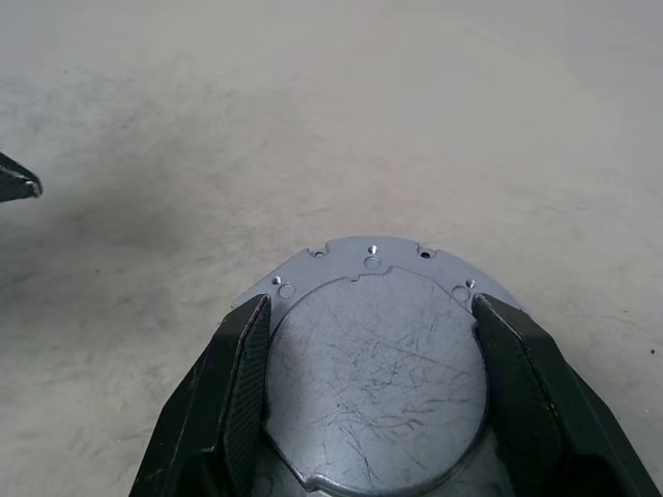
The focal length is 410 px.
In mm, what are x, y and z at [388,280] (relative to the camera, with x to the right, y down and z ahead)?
(16, 8, 107)

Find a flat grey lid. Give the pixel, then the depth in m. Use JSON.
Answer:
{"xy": [373, 362], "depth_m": 0.092}

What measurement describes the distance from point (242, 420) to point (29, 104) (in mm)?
266

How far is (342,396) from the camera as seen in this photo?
88mm

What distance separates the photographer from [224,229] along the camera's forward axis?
16.3cm

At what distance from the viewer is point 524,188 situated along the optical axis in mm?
168

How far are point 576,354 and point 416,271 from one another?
0.192 ft

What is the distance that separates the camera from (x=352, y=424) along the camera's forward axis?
84mm

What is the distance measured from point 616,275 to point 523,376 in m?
0.089

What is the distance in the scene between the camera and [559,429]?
0.208 ft

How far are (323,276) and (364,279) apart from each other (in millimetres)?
11

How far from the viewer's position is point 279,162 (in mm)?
189

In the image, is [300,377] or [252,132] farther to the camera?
[252,132]

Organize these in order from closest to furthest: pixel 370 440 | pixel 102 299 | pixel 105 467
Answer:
pixel 370 440 < pixel 105 467 < pixel 102 299

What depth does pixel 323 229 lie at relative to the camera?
161mm

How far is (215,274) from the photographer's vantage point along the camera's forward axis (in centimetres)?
14.9

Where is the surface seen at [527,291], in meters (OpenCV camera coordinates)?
(0.067, 0.015, 0.136)

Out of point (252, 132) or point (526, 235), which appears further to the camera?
point (252, 132)
